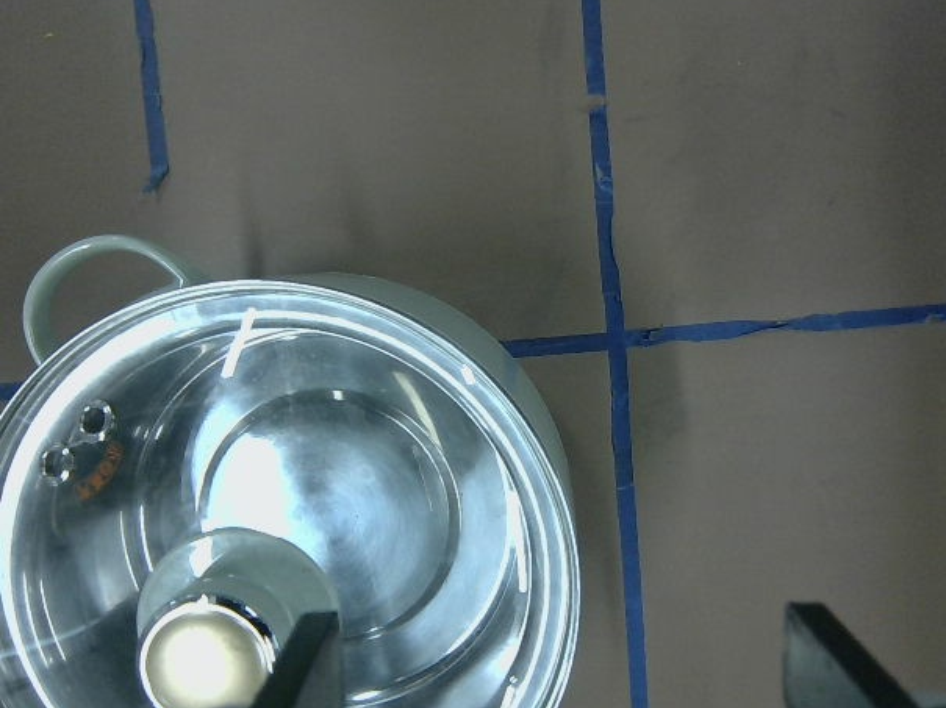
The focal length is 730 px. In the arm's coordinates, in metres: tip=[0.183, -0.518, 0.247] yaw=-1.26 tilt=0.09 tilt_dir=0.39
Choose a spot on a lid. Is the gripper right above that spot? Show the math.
Lid: pixel (290, 411)
Where the gripper would land: (538, 504)
Offset right in the picture ≈ -0.121 m
Offset up in the picture ≈ 0.031 m
Picture right, in the arm's axes = (cos(yaw), sin(yaw)) = (cos(-1.26), sin(-1.26)) = (0.306, -0.952)
Picture up, in the arm's axes = (-sin(yaw), cos(yaw)) = (0.952, 0.306)
Move = offset right × picture right + offset up × picture up = -0.121 × (0.306, -0.952) + 0.031 × (0.952, 0.306) = (-0.008, 0.125) m
Target = tip + move = (0.183, -0.518) + (-0.008, 0.125) = (0.175, -0.393) m
Distance to move = √((-0.008)² + 0.125²) = 0.125 m
Lined up (within 0.02 m)? 0.125 ≥ 0.02, so no
